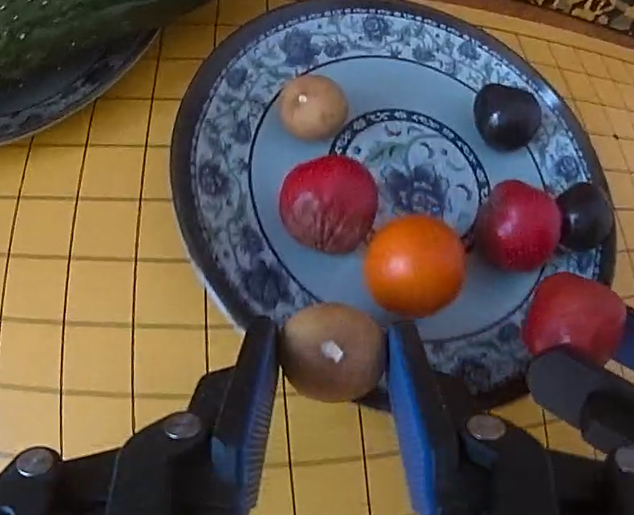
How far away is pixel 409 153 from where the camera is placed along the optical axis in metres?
0.187

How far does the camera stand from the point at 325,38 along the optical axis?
0.194 m

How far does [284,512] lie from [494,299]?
103 mm

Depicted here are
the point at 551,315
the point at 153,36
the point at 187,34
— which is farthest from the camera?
the point at 187,34

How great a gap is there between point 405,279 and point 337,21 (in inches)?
4.90

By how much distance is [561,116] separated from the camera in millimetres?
197

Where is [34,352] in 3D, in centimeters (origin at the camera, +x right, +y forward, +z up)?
(-9.0, 13.7, -3.3)

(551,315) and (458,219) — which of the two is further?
(458,219)

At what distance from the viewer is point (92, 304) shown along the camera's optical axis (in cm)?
14.7

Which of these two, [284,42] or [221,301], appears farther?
[284,42]

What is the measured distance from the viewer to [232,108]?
6.78 inches

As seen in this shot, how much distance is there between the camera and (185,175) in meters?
0.150

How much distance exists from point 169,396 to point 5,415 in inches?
2.20

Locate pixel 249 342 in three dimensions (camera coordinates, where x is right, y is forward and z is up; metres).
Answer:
(-0.015, 0.109, -0.019)

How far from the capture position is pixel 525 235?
154mm

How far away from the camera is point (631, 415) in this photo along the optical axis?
0.096m

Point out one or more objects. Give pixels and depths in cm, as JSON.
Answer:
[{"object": "red fruit", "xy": [575, 313], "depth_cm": 12.2}, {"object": "long green bitter gourd", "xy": [12, 21], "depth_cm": 12.2}, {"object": "brown round fruit", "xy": [333, 353], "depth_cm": 11.1}, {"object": "blue-patterned plate", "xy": [220, 109], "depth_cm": 16.9}]

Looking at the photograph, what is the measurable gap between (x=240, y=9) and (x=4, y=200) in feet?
0.444
